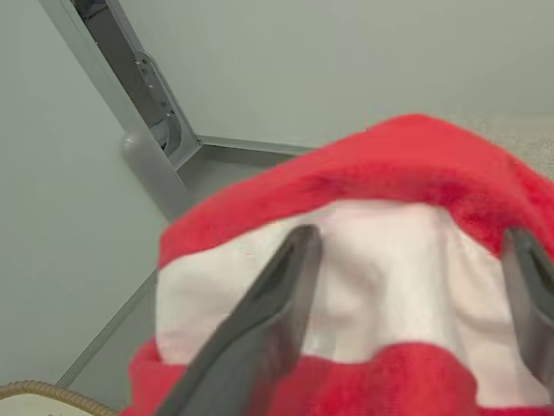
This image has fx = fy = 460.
Input: Depth reading at the spot at <174, 37>? Measure in centimeters.
Output: 74.5
Input: Quick one: the spot at <357, 277> or the spot at <27, 108>, which is farther out from the camera?
Output: spot at <27, 108>
Input: How far off is the spot at <367, 6> from the spot at <357, 277>? Measure in centimeters.
Output: 51.9
